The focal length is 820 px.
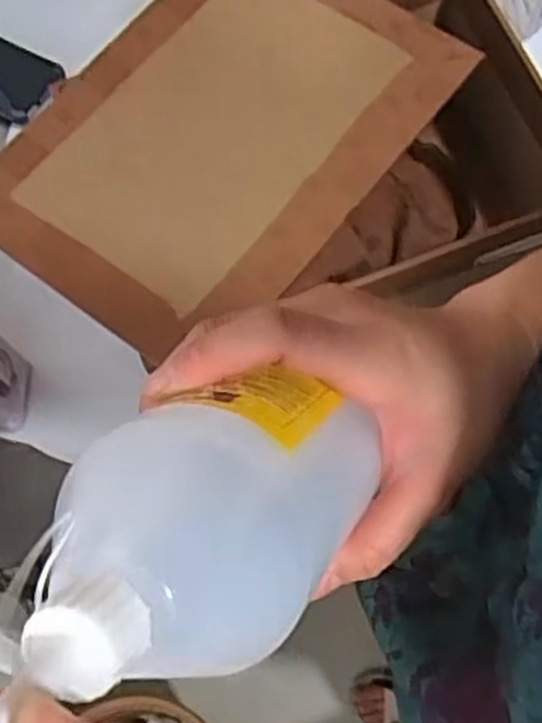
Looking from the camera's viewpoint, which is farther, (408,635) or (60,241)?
(60,241)

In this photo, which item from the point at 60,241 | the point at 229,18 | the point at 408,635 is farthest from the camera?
the point at 229,18

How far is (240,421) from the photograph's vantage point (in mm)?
233

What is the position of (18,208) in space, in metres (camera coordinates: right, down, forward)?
(-0.177, -0.107, 0.598)

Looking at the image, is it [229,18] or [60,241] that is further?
[229,18]

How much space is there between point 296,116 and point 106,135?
0.145 metres

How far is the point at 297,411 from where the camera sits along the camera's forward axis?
0.253 m

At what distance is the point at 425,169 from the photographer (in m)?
0.786

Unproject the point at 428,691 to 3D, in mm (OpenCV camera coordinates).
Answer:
(58, 122, 295)

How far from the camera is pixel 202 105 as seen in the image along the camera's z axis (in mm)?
657

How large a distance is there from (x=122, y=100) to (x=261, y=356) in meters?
0.450

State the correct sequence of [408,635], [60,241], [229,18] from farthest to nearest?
[229,18] > [60,241] > [408,635]

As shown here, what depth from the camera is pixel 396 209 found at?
0.773 meters

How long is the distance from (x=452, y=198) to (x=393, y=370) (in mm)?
560

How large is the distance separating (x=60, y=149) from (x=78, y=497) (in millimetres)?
459

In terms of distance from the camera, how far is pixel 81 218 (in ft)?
1.980

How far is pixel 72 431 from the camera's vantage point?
0.757 metres

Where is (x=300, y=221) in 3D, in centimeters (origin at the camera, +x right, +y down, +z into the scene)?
(2.1, -9.6, 57.8)

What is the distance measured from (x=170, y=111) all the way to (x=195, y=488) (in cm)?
48.9

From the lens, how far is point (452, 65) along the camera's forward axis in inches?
23.62

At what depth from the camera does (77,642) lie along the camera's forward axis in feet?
0.582

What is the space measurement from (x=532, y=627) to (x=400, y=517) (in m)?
0.064

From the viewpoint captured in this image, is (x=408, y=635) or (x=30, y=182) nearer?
(x=408, y=635)
